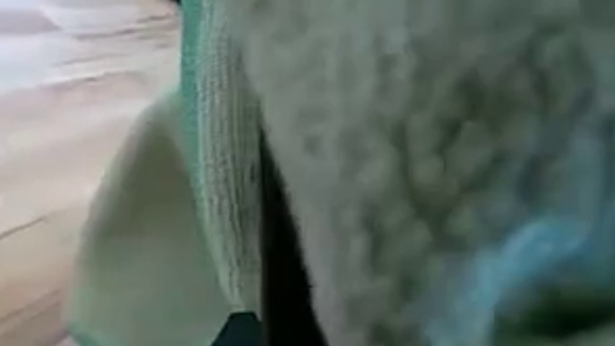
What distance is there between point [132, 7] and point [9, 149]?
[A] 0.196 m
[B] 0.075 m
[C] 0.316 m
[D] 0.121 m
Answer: [C]
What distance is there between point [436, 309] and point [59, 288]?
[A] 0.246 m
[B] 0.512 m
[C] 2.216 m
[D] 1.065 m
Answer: [A]
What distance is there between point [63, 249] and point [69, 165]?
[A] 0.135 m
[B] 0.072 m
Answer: [B]
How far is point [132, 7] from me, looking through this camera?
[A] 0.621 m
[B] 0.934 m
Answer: [A]
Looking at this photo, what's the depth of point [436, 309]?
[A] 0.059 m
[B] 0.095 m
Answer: [A]
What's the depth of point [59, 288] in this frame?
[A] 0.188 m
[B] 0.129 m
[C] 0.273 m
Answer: [C]
